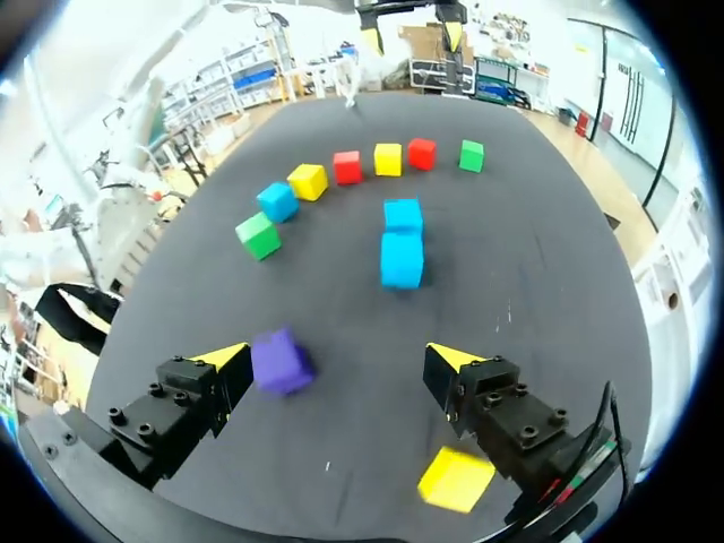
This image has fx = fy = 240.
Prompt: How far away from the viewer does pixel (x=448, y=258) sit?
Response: Approximately 7.7in

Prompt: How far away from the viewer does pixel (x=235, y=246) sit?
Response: Approximately 9.6in

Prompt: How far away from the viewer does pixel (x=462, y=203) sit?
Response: Approximately 9.2in

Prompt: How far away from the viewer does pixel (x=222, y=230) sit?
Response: Approximately 10.4in

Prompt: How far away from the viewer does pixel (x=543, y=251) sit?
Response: Approximately 7.1in

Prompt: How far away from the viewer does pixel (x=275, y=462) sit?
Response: Approximately 4.5in

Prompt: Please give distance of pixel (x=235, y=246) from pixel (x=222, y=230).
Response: Approximately 1.7in

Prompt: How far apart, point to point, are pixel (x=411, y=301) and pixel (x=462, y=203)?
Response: Approximately 5.3in

